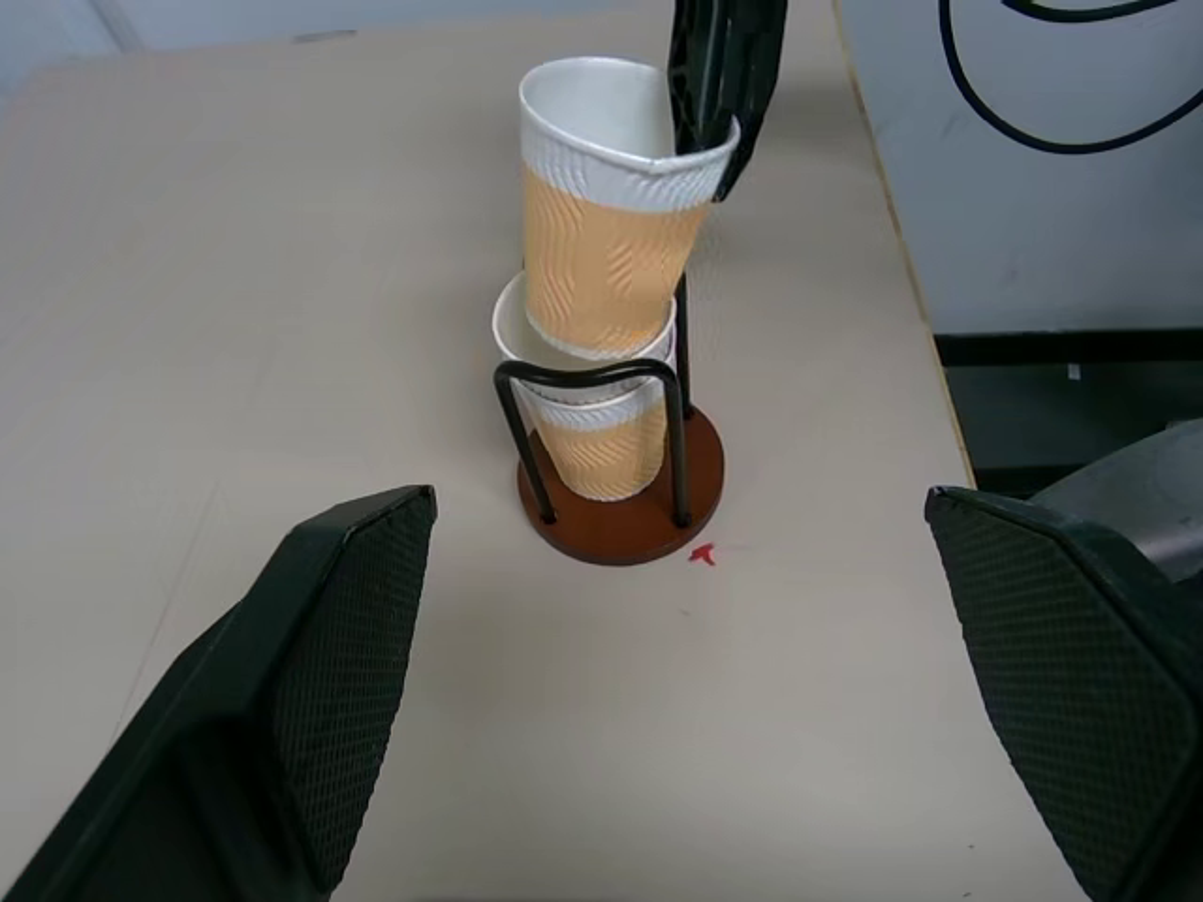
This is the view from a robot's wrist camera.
the paper cup at <615, 205> width: 5.8 cm
the paper cup at <615, 205> actual length: 9.7 cm
the paper cup at <615, 205> or the holder at <645, 527> nearer camera: the paper cup
